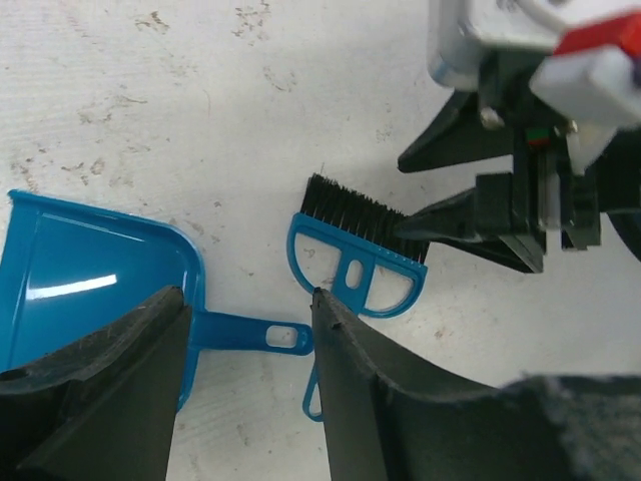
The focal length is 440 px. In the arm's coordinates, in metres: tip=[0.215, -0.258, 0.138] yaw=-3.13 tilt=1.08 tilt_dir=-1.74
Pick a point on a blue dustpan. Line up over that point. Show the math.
Blue dustpan: at (91, 258)
Where the gripper would land: (189, 305)
Error right in the image ≈ -0.059 m
Error up in the image ≈ 0.027 m
Image right, in the arm's axes = (cos(yaw), sin(yaw)) = (cos(-3.13), sin(-3.13)) = (-1.000, -0.012)
Image up, in the arm's axes = (-sin(yaw), cos(yaw)) = (0.012, -1.000)
Move = error right * image right + error up * image up = -0.059 * (-1.000, -0.012) + 0.027 * (0.012, -1.000) = (0.059, -0.026) m
Goal = tip + move = (0.215, -0.258) + (0.059, -0.026) = (0.274, -0.284) m
Length of the move = sqrt(0.059^2 + (-0.026)^2) = 0.064 m
Lined up before the move (within 0.02 m)? 0.064 >= 0.02, so no
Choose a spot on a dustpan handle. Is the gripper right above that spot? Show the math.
Dustpan handle: at (227, 333)
Where the gripper would land: (189, 305)
Error right in the image ≈ 0.021 m
Error up in the image ≈ -0.016 m
Image right, in the arm's axes = (cos(yaw), sin(yaw)) = (cos(-3.13), sin(-3.13)) = (-1.000, -0.012)
Image up, in the arm's axes = (-sin(yaw), cos(yaw)) = (0.012, -1.000)
Move = error right * image right + error up * image up = 0.021 * (-1.000, -0.012) + (-0.016) * (0.012, -1.000) = (-0.021, 0.016) m
Goal = tip + move = (0.215, -0.258) + (-0.021, 0.016) = (0.194, -0.242) m
Length of the move = sqrt((-0.021)^2 + 0.016^2) = 0.026 m
Lined up (within 0.02 m)? 0.026 >= 0.02, so no
